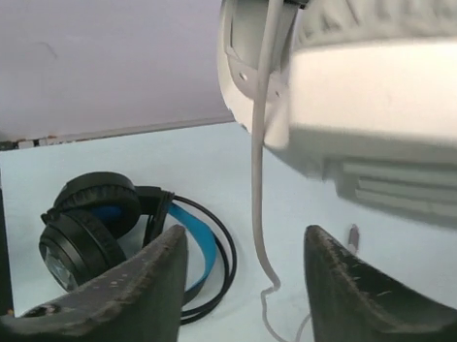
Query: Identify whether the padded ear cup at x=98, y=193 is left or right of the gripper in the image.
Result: Going by the photo, left.
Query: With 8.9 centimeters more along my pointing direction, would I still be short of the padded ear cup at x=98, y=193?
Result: yes
